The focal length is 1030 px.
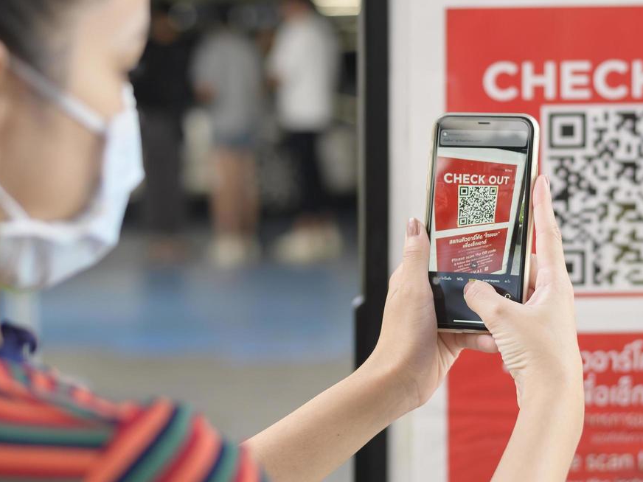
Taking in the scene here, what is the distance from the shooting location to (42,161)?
2.28 ft

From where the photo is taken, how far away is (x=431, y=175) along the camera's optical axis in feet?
3.41

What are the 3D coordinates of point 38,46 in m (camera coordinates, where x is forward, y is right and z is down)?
(0.65, -0.18, -0.12)

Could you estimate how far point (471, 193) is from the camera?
103cm

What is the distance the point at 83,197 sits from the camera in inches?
29.1

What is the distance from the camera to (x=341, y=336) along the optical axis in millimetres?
5308

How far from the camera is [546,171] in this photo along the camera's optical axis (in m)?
1.15

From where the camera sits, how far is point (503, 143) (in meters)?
1.03

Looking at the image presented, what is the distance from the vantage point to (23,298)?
4748 mm

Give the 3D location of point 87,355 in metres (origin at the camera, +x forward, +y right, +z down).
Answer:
(5.12, -1.13, 0.56)

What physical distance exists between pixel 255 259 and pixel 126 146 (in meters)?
6.99

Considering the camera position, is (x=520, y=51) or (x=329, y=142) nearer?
(x=520, y=51)

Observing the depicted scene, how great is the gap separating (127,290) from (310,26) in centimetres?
224

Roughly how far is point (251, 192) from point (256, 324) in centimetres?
270

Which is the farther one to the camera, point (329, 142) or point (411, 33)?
point (329, 142)

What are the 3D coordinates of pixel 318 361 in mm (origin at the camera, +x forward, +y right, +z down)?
(4907, -11, 568)

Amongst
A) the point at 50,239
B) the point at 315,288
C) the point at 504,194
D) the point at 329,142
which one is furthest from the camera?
the point at 329,142

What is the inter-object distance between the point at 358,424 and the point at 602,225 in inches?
14.7

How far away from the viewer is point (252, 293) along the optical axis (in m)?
6.48

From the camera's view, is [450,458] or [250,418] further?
[250,418]

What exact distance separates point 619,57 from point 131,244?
306 inches

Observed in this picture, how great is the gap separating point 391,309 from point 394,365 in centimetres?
6

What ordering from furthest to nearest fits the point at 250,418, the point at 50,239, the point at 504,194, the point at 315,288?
the point at 315,288 > the point at 250,418 > the point at 504,194 > the point at 50,239
